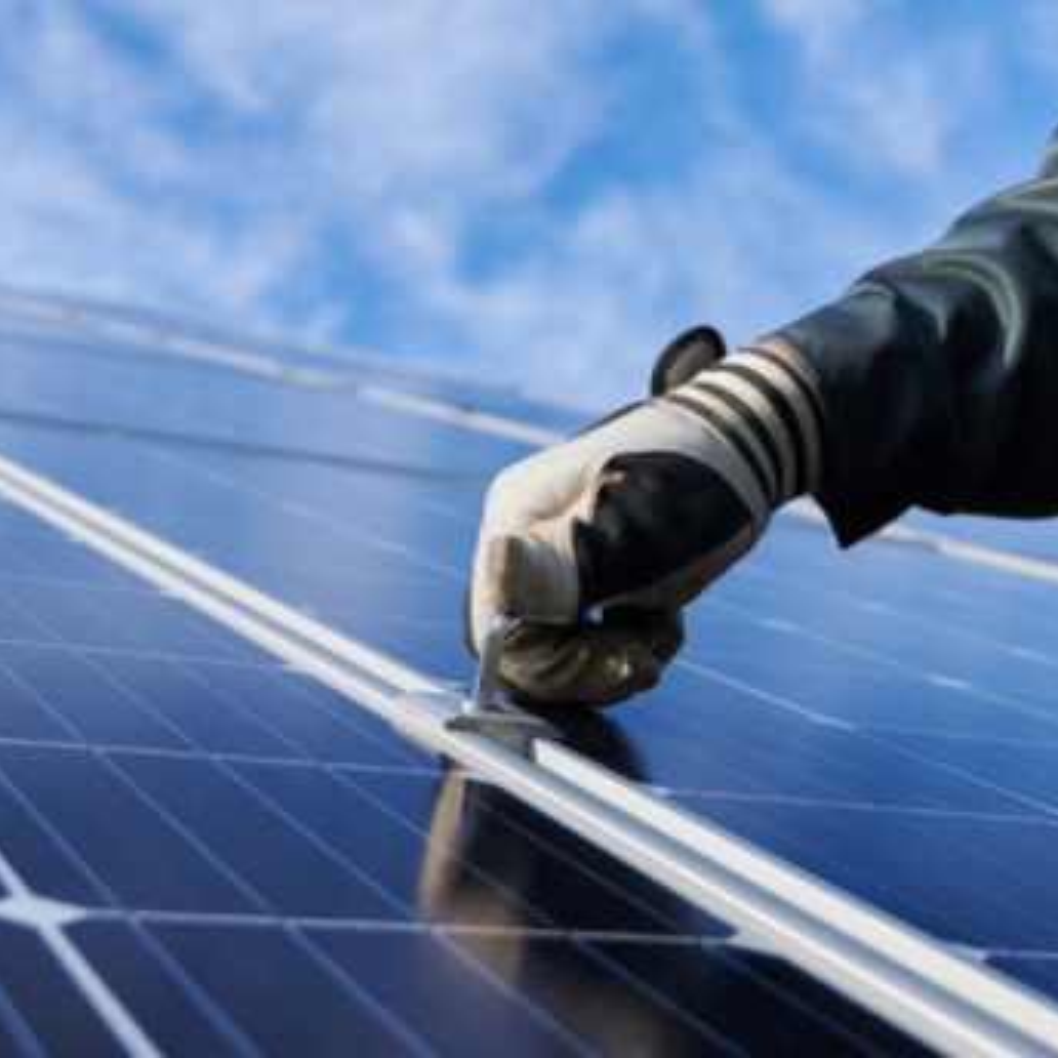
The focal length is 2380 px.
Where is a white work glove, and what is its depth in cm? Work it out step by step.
Location: (638, 521)
Opposite edges: (499, 684), (788, 364)
Size in the image = √((788 - 499)² + (684 - 364)²) = 431 px
Physical size ≈ 17.4 cm
Depth = focal length · physical size / size in the image = 2380 · 17.4 / 431 = 96.1 cm
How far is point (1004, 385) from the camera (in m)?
0.972
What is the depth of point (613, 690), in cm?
99.5
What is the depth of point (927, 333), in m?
0.972
